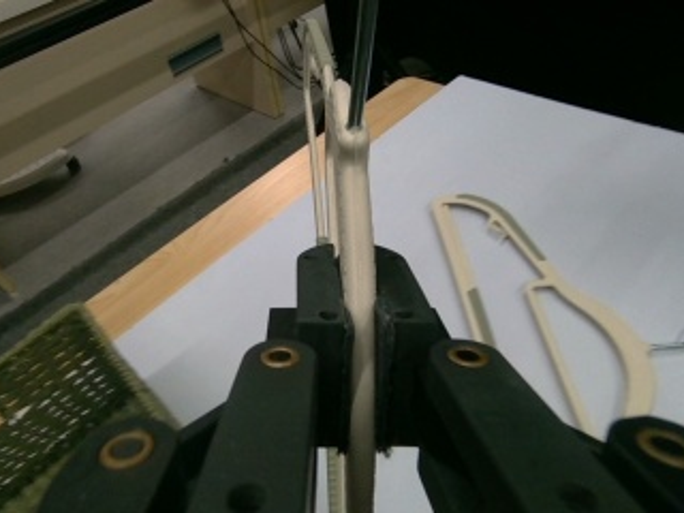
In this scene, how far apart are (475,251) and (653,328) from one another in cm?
16.0

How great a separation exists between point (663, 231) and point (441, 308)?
23.5 centimetres

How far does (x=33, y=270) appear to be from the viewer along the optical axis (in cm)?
141.0

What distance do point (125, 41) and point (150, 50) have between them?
0.085m

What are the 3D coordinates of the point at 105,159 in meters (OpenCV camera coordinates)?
(-0.960, -0.396, 1.802)

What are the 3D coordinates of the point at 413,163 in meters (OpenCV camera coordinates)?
(0.088, -0.117, 0.593)

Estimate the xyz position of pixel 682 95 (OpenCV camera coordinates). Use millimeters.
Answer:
(541, -258, 788)

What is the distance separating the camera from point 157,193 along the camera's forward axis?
5.301 ft

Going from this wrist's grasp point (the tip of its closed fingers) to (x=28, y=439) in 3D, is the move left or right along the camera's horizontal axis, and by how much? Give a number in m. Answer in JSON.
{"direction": "left", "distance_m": 0.248}

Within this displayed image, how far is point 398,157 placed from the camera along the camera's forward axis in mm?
605

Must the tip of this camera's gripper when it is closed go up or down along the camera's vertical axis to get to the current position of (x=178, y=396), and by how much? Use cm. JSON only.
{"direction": "down", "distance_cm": 11.8}

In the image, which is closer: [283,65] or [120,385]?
[120,385]

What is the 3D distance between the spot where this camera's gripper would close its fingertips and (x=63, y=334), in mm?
303

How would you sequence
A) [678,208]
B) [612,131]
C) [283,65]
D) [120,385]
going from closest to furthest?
[120,385] → [678,208] → [612,131] → [283,65]

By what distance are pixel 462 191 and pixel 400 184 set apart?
0.235 feet

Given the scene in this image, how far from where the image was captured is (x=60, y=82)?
1.220m

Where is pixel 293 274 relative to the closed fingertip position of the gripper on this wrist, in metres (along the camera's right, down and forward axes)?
(-0.051, 0.012, 0.375)

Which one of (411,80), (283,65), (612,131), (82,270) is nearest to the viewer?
(612,131)

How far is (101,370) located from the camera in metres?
0.371

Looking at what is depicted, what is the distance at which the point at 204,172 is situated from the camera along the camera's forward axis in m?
1.671

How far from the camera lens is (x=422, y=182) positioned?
566 mm

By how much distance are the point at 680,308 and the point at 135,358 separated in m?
0.491

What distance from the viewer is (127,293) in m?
0.516

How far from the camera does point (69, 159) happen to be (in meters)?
1.705

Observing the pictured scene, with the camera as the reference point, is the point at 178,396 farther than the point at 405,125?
No

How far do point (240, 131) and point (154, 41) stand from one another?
1.694ft

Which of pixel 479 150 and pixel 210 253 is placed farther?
pixel 479 150
